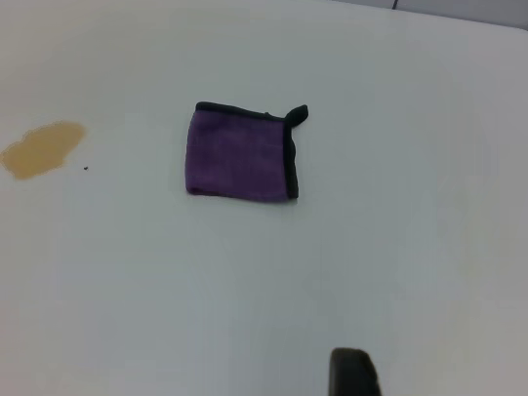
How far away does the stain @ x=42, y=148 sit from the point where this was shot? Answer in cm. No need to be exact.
60 cm.
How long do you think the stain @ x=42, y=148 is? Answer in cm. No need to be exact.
9 cm.
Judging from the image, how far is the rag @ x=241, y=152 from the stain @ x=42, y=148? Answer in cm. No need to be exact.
20 cm.
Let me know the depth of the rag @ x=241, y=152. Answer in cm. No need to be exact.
61 cm.
